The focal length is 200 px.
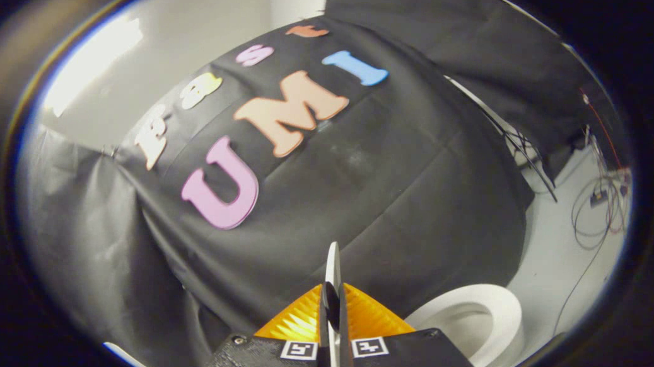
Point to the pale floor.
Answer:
(557, 259)

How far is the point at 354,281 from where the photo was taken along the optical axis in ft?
1.623

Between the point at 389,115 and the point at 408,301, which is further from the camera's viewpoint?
the point at 389,115

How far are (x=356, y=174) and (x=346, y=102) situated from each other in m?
0.308

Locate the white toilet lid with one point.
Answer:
(332, 265)

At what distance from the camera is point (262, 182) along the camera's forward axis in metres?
0.621

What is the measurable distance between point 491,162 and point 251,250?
0.868 meters

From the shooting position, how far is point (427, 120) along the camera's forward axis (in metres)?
0.598

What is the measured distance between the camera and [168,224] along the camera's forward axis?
0.611 meters

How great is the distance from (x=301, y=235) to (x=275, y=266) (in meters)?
0.136

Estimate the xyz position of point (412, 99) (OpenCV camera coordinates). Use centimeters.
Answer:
(30.4, -35.3, 62.9)

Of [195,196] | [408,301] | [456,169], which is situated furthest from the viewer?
[195,196]

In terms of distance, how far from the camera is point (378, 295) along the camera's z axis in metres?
0.473

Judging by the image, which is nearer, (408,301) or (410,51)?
(408,301)

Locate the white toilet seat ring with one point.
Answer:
[498, 312]

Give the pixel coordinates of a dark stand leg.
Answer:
[526, 158]

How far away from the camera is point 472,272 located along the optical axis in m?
0.445

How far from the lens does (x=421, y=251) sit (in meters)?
0.492

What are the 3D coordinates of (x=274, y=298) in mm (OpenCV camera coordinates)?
(-164, 395, 504)

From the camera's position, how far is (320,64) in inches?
29.41

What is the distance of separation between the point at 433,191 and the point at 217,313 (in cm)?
78.5
